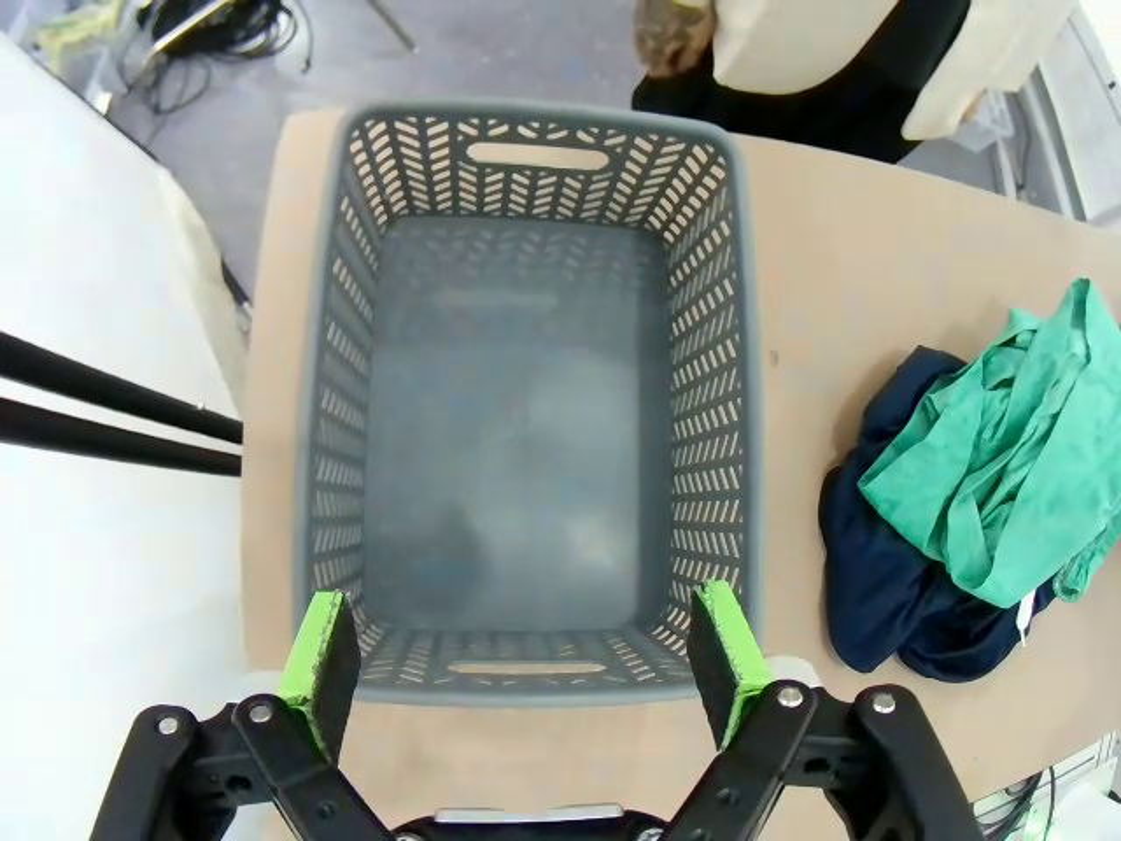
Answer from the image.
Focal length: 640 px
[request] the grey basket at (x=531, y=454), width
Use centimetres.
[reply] 22.3 cm
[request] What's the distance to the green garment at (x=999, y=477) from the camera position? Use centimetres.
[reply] 37.2 cm
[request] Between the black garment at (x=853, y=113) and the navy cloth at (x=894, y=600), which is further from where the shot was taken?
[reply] the black garment
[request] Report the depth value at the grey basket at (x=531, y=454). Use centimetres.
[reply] 41.5 cm
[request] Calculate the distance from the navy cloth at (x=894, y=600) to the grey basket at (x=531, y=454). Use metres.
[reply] 0.275 m
